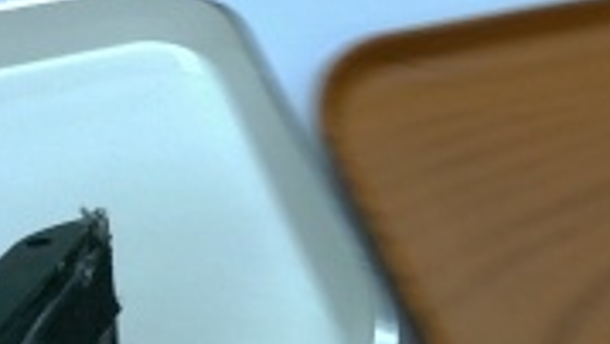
### If you measured from the camera, how much farther would the spot at <523, 182> be than the spot at <349, 298> (cm)? Digits only.
3.3

### Estimate the real-world distance between the spot at <523, 182> and the spot at <185, 15>. Report lengths in cm. Digits only.
12.1

### the depth at the spot at <185, 15> (cm)? Digits only.
24.7

